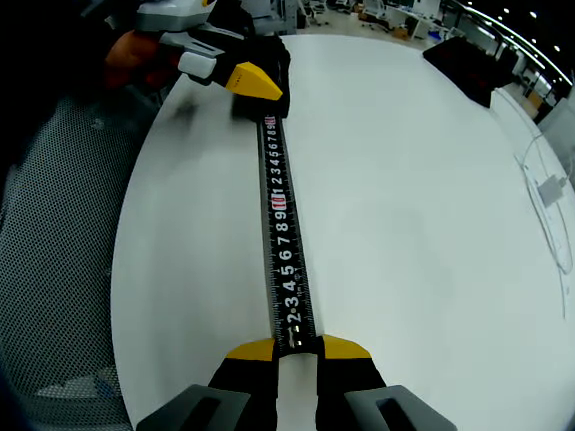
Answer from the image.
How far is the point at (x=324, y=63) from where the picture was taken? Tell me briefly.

The scene depth at the point at (x=324, y=63) is 26.2 centimetres.

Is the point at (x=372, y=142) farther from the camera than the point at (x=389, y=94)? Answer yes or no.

No

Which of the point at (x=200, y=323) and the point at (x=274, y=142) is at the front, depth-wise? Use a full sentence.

For the point at (x=200, y=323) versus the point at (x=274, y=142), closer to the camera is the point at (x=200, y=323).

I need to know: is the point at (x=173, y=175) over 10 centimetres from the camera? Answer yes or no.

Yes

